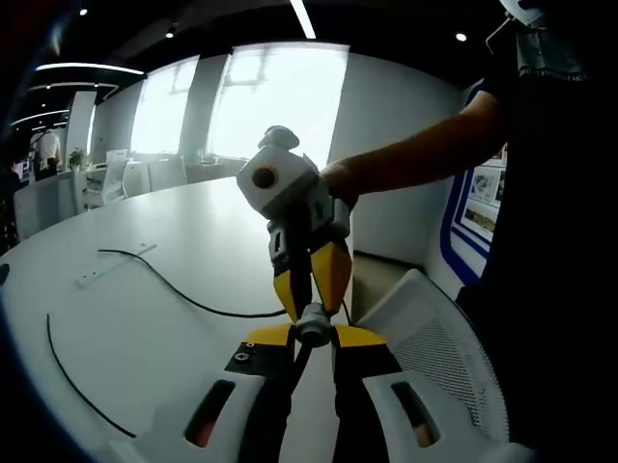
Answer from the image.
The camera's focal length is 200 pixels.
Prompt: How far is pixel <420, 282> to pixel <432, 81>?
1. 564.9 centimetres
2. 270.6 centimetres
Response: 2. 270.6 centimetres

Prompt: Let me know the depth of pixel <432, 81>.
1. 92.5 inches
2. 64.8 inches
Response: 2. 64.8 inches

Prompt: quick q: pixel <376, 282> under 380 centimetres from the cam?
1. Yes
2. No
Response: 1. Yes

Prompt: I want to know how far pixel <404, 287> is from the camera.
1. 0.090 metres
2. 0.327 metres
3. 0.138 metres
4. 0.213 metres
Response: 2. 0.327 metres

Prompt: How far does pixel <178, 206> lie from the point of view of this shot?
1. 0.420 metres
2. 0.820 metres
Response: 2. 0.820 metres

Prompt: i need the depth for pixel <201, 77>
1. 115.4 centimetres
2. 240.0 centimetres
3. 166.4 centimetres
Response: 2. 240.0 centimetres

